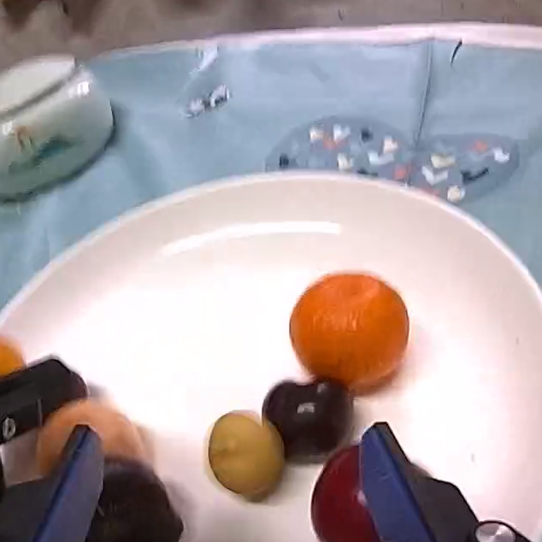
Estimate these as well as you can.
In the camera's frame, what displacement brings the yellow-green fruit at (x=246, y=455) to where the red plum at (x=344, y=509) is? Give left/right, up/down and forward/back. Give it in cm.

2.8 centimeters to the right / 0.8 centimeters down / 2.9 centimeters back.

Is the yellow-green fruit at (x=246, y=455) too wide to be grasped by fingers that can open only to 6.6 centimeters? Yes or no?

No.

